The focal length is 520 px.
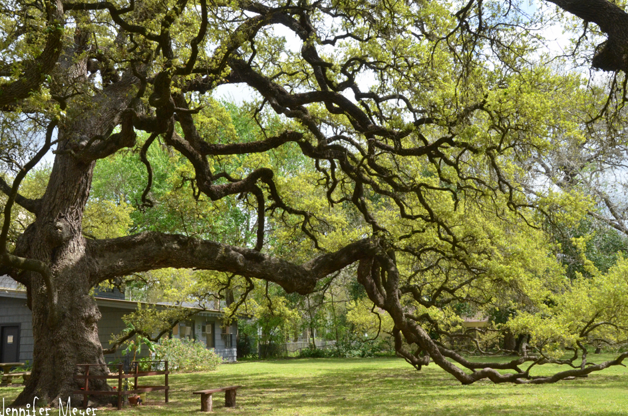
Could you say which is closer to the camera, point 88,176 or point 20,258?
point 20,258

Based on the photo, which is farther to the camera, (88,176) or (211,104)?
(211,104)

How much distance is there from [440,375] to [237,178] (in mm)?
9662

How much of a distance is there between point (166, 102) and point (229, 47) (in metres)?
1.87

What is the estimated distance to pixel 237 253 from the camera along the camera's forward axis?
11.4m

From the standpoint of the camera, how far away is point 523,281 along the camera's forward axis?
561 inches

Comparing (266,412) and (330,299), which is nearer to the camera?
(266,412)

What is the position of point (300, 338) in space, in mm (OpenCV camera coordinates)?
(-1215, 11612, 45853)

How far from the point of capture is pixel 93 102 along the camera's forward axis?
963 cm

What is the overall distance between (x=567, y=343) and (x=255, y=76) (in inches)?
464

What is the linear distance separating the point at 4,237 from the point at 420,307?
13303mm

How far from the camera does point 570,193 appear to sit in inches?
607

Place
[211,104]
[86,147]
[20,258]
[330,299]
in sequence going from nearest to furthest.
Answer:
[20,258] → [86,147] → [211,104] → [330,299]

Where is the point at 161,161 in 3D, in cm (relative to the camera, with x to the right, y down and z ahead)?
(-1025, -314, 3475)

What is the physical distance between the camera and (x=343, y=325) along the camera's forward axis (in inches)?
1383

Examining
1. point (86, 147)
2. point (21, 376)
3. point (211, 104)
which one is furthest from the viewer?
point (21, 376)

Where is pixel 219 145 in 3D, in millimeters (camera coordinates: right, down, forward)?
(-2160, -1435, 11832)

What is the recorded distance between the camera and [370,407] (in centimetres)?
963

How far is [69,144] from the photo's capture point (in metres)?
11.1

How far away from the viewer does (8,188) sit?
11.0 m

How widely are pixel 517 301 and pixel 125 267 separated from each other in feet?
49.4

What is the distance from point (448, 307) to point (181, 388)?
9.39 m

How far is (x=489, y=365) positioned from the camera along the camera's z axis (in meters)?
13.2
